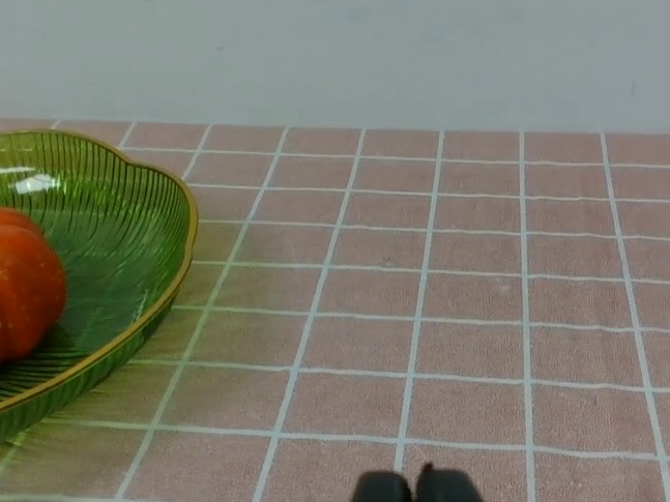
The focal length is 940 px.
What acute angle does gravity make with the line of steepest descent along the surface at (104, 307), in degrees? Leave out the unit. 85
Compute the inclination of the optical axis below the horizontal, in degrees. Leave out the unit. 31
